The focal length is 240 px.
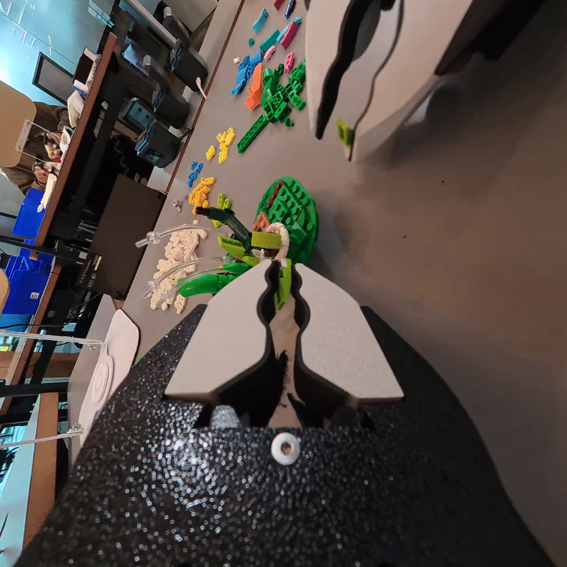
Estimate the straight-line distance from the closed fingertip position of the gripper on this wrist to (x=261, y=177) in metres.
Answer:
0.148

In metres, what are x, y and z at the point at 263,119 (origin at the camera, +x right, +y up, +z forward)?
(-0.022, 0.183, 0.265)

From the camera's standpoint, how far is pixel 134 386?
0.065m

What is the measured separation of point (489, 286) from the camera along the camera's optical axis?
0.348ft

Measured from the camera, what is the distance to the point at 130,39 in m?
3.281

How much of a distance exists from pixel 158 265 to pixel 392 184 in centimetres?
34.8

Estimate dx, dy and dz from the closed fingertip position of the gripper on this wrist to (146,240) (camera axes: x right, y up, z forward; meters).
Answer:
(-0.175, 0.045, 0.160)

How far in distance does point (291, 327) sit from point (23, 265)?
1.977m

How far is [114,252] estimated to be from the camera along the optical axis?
20.31 inches

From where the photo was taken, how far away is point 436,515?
41 mm

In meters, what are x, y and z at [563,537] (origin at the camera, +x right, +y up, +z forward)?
(0.091, -0.083, 0.078)

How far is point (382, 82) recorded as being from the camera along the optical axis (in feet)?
0.377

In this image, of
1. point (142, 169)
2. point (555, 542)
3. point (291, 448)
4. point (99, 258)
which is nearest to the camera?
point (291, 448)

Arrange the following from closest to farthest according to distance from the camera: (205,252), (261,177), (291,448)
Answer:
(291,448) < (261,177) < (205,252)

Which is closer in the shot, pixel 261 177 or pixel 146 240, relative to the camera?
pixel 261 177

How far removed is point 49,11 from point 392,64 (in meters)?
4.290

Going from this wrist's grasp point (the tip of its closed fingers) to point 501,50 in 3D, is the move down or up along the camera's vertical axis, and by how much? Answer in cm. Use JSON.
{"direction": "up", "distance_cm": 10.0}

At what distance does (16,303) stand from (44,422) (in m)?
1.346

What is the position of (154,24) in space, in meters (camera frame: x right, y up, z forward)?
(-1.533, 3.068, 2.822)

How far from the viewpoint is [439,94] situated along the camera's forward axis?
143 mm

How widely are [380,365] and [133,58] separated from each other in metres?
5.364

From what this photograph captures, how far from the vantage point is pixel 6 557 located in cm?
37.1

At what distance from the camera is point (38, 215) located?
4.601 ft

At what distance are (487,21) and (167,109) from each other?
537mm

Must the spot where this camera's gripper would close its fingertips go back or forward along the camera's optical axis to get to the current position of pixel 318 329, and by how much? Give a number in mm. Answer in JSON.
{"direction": "back", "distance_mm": 60}

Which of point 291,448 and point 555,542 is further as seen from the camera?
point 555,542

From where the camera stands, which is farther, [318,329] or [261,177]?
[261,177]
